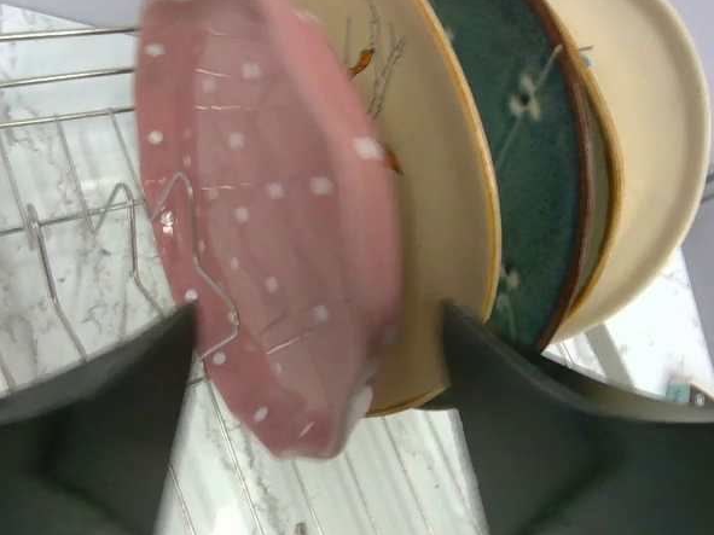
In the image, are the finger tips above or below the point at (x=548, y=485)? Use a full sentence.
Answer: The finger tips appear above the point at (x=548, y=485) in the image.
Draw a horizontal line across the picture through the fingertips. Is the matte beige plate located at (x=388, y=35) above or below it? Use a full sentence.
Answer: In the picture, the matte beige plate located at (x=388, y=35) is above the fingertips.
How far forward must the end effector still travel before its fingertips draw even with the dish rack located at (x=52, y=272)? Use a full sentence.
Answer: The dish rack located at (x=52, y=272) lies ahead of the gripper tips, along the gripper axis, by 83 mm.
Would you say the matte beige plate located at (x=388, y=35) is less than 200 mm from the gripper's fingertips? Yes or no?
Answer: Yes
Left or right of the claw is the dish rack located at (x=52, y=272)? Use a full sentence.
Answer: The lateral correction needed for the dish rack located at (x=52, y=272) is to the left.
